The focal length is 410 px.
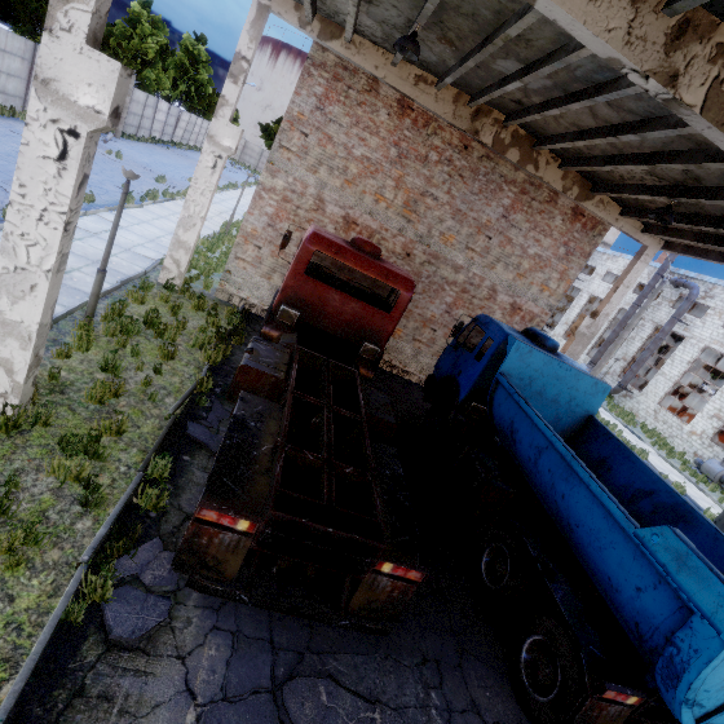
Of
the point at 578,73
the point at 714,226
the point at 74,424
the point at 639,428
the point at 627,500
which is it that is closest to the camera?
the point at 74,424

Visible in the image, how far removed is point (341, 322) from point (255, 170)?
6462 centimetres

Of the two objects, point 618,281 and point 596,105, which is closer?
point 596,105

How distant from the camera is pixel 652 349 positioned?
3104 cm

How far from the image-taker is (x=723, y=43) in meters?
4.67

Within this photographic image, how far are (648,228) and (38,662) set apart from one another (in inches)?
629

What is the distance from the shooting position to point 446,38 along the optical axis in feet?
26.7

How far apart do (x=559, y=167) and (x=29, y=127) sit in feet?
39.7

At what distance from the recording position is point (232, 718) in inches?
164

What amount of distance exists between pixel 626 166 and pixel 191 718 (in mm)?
11858

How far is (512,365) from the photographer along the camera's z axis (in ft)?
29.8

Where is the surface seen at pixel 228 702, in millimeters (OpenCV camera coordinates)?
(-1337, 3402, 4302)

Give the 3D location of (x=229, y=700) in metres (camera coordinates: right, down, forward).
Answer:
(-1.33, 3.40, 4.33)

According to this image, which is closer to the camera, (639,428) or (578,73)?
(578,73)

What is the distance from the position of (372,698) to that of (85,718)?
292 cm

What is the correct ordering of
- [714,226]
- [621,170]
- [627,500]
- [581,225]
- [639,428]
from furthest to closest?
[639,428] > [581,225] > [621,170] > [714,226] > [627,500]

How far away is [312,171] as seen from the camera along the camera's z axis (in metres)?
11.9

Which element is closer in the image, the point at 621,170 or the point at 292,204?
the point at 621,170

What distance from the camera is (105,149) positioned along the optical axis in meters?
25.0

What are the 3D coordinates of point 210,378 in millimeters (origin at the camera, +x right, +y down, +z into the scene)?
(-3068, 305, 8426)

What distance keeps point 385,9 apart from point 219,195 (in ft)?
81.7

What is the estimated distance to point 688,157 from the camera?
749 cm

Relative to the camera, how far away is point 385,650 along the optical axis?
558cm
